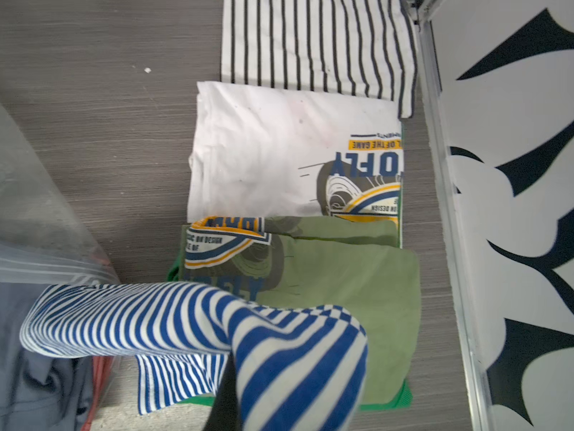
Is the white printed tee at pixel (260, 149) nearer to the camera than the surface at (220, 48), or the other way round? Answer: That would be the white printed tee at pixel (260, 149).
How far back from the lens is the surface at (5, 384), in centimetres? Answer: Approximately 17.7 centimetres.
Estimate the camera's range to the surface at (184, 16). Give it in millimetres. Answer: Estimated at 326 millimetres.
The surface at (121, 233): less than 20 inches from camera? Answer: yes
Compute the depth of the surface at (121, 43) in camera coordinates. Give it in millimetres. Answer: It's about 308 millimetres away.
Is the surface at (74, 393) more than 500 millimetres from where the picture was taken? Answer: no
